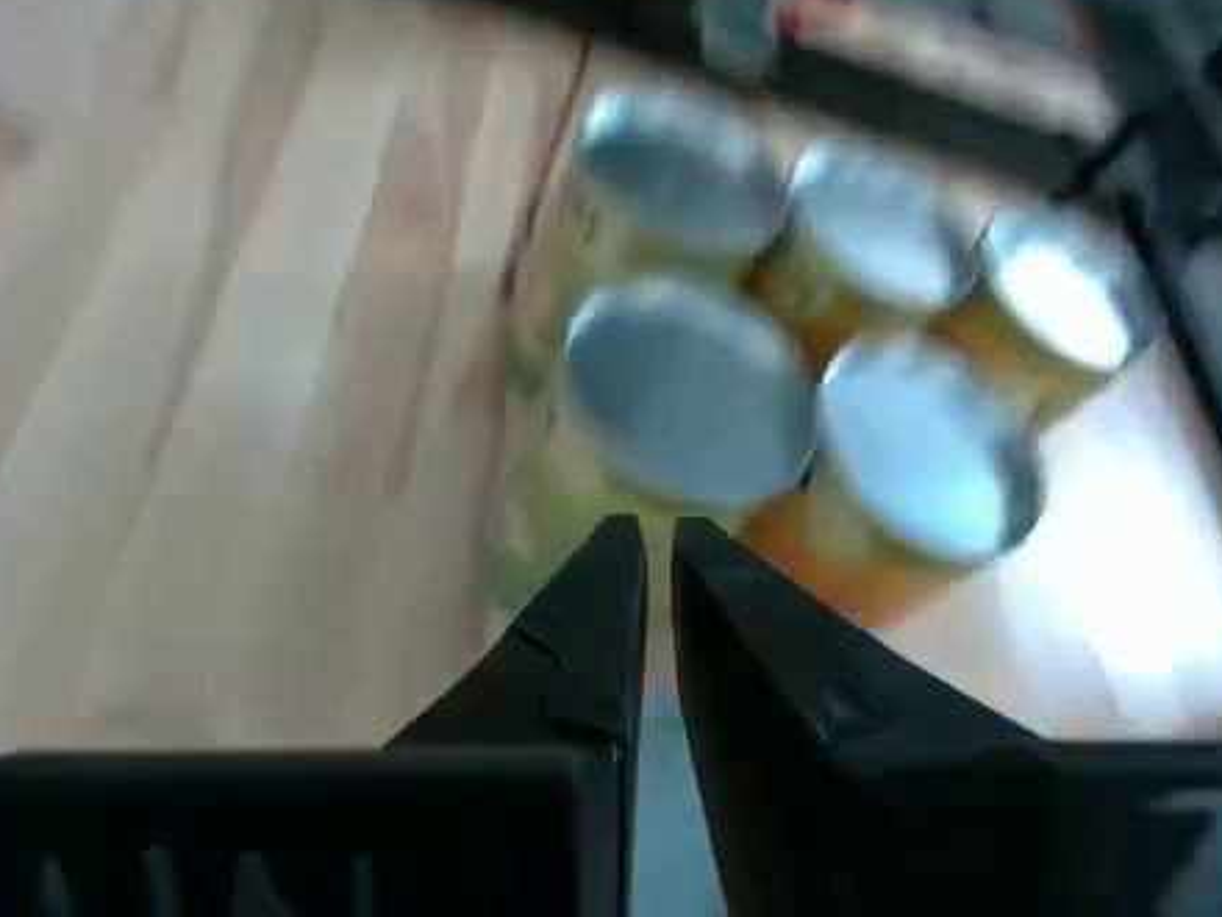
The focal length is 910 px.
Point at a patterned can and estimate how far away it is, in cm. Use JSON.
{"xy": [1053, 320], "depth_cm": 27.3}
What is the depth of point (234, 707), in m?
0.271
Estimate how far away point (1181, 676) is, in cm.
40.0
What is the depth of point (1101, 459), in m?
0.460
